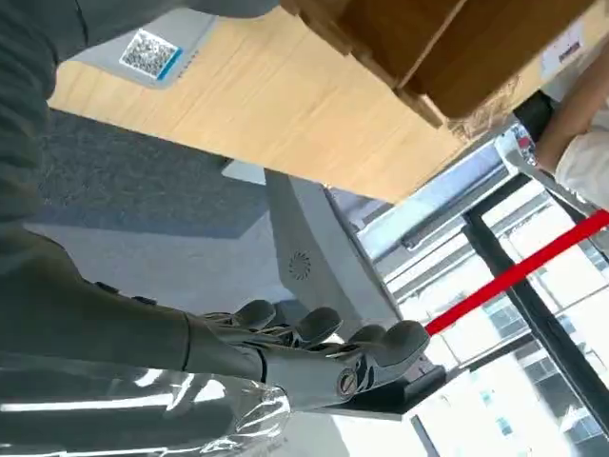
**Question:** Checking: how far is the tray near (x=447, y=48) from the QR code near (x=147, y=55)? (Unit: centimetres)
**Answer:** 14.9 centimetres.

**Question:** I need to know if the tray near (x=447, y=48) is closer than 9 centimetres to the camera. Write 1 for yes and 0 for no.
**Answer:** 0

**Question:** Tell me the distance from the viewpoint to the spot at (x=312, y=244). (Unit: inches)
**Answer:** 47.8 inches.

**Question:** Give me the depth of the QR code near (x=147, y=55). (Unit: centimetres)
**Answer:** 21.4 centimetres.

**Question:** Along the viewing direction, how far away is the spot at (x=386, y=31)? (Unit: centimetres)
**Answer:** 17.4 centimetres.

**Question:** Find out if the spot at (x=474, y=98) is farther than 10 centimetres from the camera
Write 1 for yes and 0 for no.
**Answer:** 1

